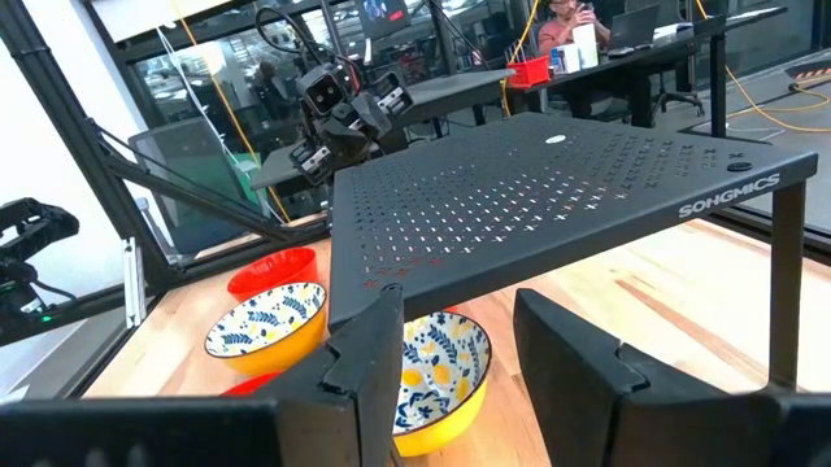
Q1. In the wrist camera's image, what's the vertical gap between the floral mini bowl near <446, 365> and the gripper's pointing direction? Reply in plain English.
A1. It's 0.156 metres down.

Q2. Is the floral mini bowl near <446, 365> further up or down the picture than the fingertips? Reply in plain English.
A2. In the picture, the floral mini bowl near <446, 365> appears further down.

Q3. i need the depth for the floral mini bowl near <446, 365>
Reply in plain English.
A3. Close to 0.329 metres.

